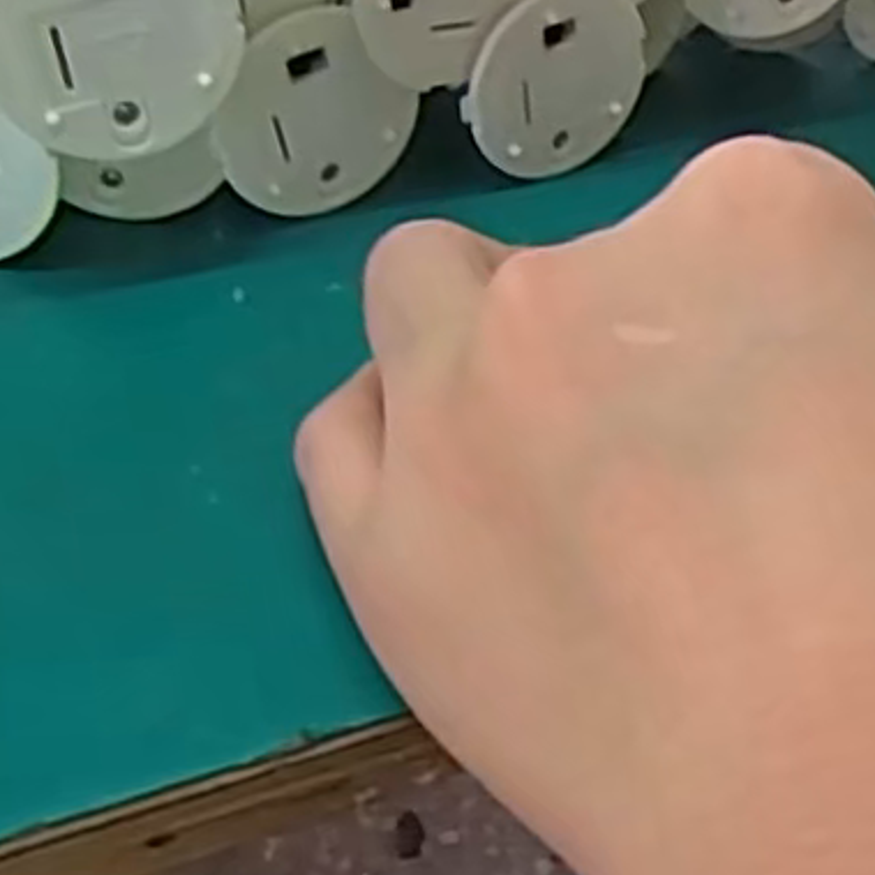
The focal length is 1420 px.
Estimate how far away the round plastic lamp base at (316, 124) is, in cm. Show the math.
Opposite edges: (226, 183), (374, 63)
Real span ≈ 3.4 cm
Apparent span = √((374 − 226)² + (183 − 63)²) = 191 px
Depth = focal length × real span / apparent span = 1420 × 3.4 / 191 = 25.3 cm
